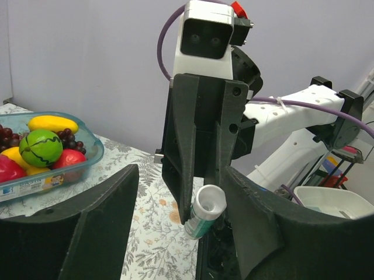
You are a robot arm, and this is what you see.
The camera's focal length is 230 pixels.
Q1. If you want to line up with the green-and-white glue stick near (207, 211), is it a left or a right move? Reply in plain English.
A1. Going by the photo, right.

